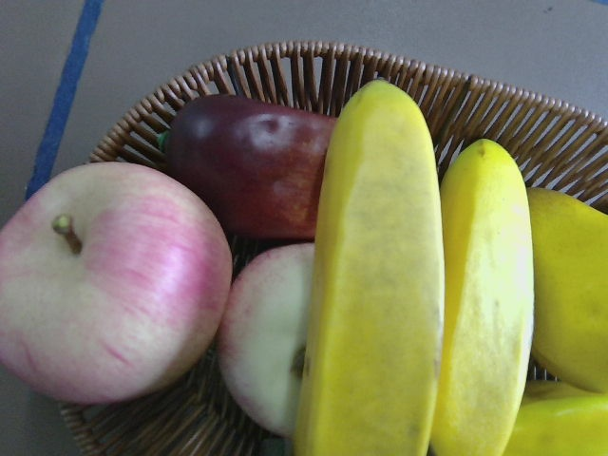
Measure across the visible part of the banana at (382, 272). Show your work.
Real size ≈ 3.5 cm
Edges: (313, 265), (442, 279)
Size in the image = sqrt((442 - 313)^2 + (279 - 265)^2) = 130 px
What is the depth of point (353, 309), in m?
0.108
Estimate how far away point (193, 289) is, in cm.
14.2
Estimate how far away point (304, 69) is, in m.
0.201
